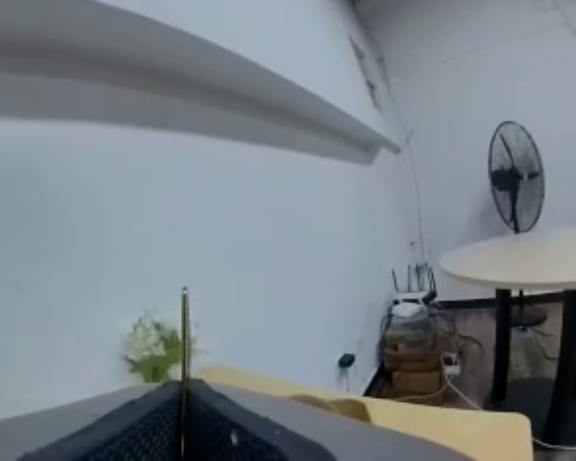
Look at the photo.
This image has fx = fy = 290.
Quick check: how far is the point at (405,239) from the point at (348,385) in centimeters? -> 153.9
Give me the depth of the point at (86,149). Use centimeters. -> 45.2
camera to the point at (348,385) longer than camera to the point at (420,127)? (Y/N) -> N
